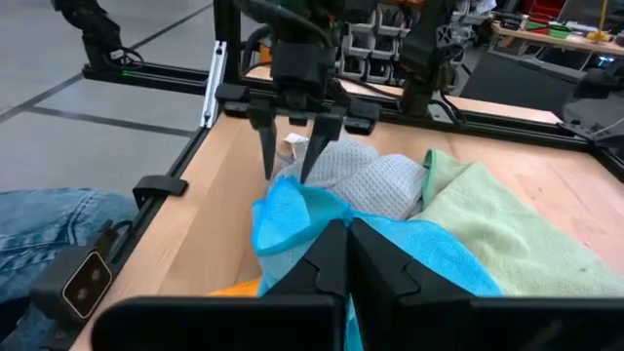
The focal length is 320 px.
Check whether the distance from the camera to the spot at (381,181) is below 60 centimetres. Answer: Yes.
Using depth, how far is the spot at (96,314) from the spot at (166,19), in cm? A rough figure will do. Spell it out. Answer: Four hundred one centimetres.
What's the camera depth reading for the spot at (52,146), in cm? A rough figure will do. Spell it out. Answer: One hundred sixty-four centimetres.
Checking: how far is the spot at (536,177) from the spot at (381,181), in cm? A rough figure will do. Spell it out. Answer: Thirty-one centimetres.
